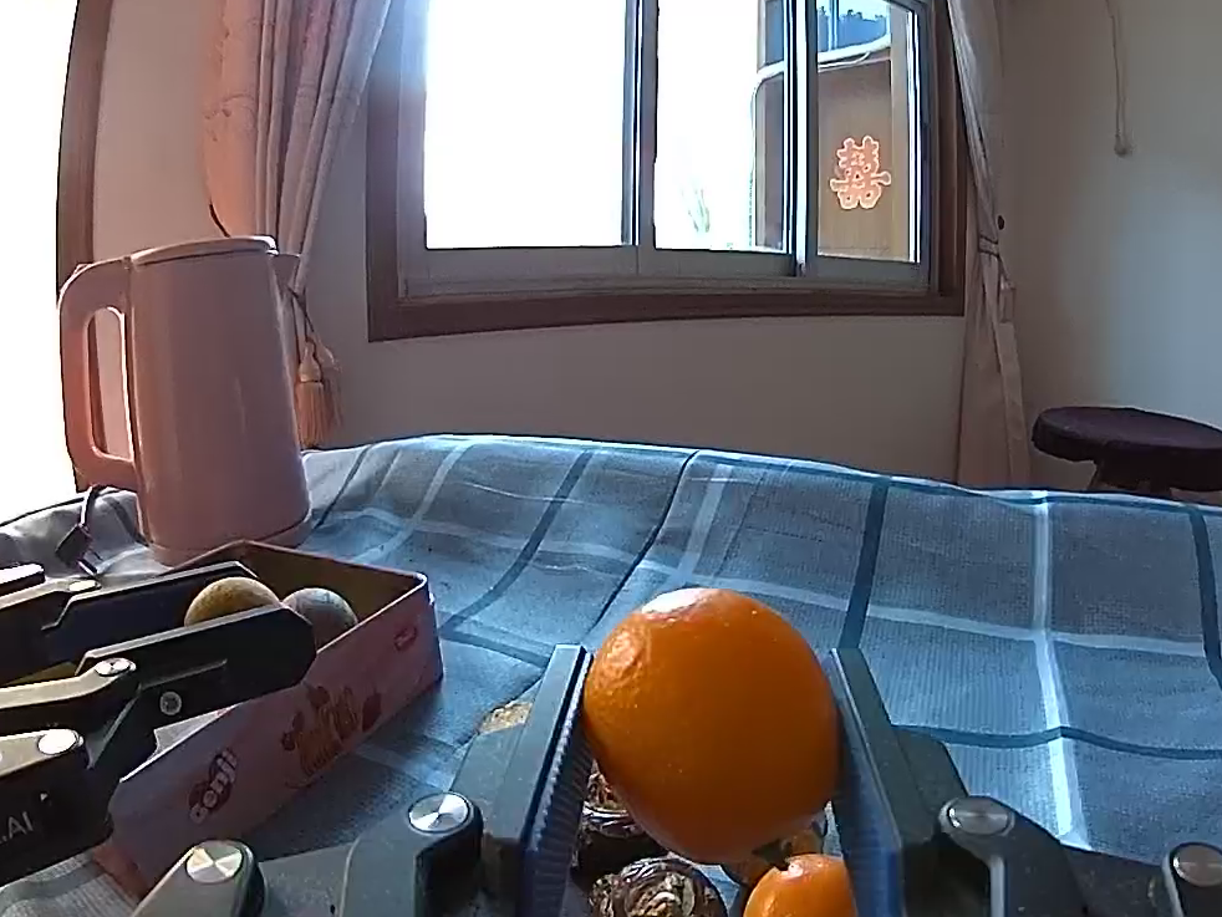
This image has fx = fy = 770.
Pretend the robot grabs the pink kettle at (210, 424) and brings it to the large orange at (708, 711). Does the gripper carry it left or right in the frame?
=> Right.
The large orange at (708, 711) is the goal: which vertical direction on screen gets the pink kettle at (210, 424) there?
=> Down.
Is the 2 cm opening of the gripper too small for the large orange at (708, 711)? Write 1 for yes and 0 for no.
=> 1
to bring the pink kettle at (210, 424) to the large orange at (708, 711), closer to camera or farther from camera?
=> Closer.
